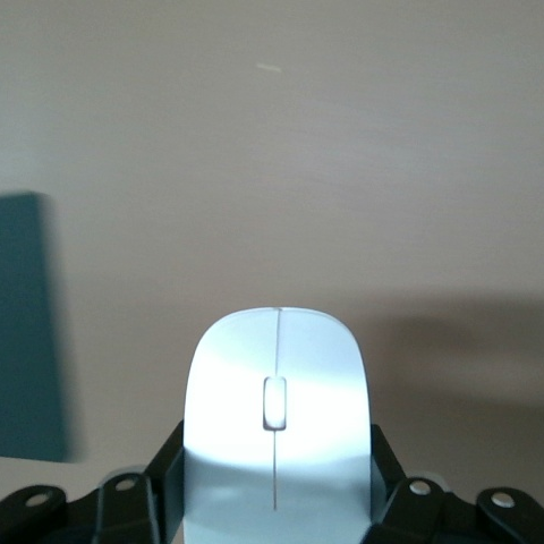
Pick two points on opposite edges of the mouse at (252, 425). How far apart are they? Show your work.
True size ≈ 5.5 cm
Opposite edges: (184, 425), (368, 425)
Size in the image = 368 - 184 = 184 px
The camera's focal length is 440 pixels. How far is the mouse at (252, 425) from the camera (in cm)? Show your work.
Distance = focal length · true size / size in the image = 440 · 5.5 / 184 = 13.2 cm
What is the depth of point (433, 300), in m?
0.252
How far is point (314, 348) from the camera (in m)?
0.135
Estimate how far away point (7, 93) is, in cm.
31.4
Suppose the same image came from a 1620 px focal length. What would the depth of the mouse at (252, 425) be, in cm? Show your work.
Distance = focal length · true size / size in the image = 1620 · 5.5 / 184 = 48.4 cm
